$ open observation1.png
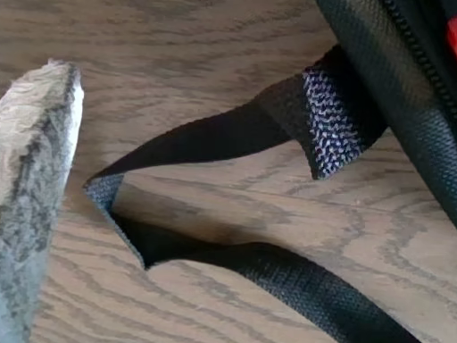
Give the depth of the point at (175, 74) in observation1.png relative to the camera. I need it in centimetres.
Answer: 27.6 cm
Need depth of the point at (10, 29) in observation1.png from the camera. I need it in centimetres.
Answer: 29.1 cm
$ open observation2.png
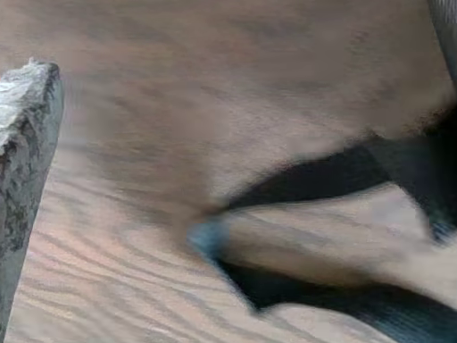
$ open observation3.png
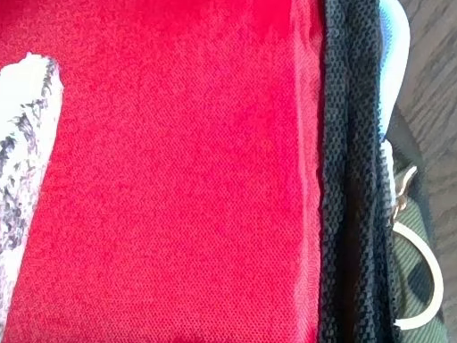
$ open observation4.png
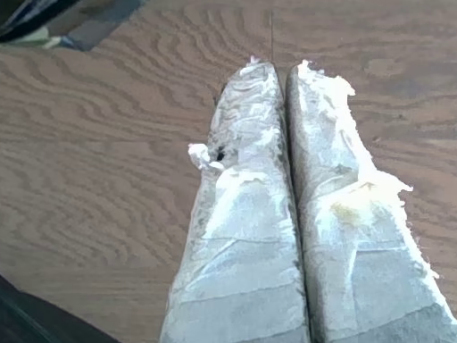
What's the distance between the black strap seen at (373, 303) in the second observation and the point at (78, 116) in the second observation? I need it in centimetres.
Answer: 18.3 cm
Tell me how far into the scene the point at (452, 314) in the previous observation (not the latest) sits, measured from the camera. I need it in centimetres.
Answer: 34.9 cm
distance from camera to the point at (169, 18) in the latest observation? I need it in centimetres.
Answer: 55.8 cm
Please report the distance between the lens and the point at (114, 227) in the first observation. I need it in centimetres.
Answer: 31.1 cm
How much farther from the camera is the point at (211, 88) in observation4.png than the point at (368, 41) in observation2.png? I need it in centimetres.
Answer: 32.4 cm
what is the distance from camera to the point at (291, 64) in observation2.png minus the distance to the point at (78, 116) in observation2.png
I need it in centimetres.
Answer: -6.3 cm
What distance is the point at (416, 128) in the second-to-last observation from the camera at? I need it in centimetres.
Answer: 24.8 cm
